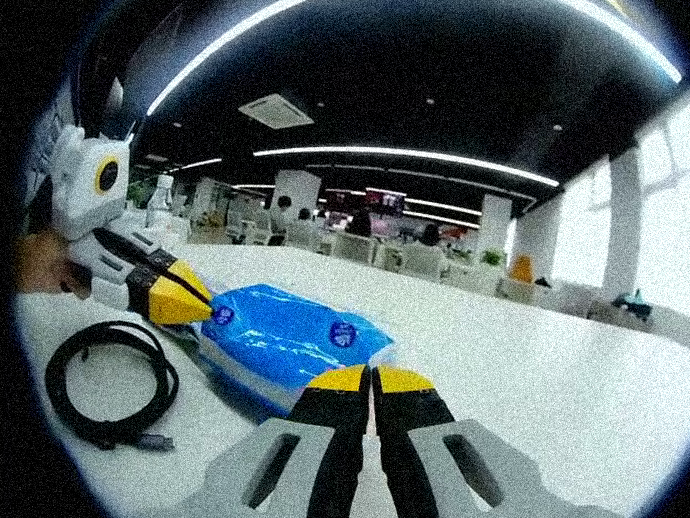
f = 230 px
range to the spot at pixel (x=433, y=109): 2.76 m.
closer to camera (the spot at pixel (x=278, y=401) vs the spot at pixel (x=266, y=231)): The spot at pixel (x=278, y=401).
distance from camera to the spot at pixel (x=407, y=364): 0.24 m.
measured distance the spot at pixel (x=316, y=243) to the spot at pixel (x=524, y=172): 4.04 m.
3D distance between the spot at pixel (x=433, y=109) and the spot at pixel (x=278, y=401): 3.74 m.
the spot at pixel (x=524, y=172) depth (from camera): 3.26 m.
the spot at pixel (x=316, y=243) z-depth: 3.25 m.
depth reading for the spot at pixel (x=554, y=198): 3.31 m.
